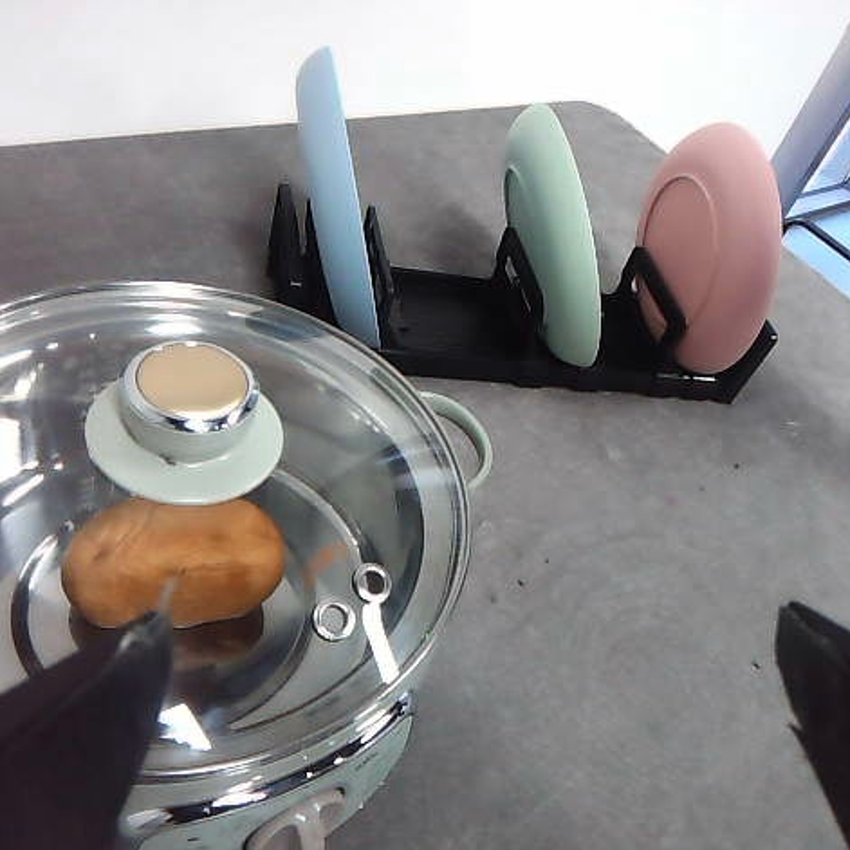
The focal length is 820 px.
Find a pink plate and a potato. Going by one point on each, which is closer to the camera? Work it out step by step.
Pink plate: at (710, 244), depth ≈ 62.6 cm
Potato: at (175, 562), depth ≈ 35.7 cm
Compare the depths: 35.7 < 62.6
Closer to the camera: potato
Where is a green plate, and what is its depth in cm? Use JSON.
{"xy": [553, 237], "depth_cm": 57.0}
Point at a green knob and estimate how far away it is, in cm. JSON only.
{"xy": [186, 403], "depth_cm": 29.3}
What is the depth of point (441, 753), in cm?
43.7
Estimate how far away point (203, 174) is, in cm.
73.3
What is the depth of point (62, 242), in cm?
61.5
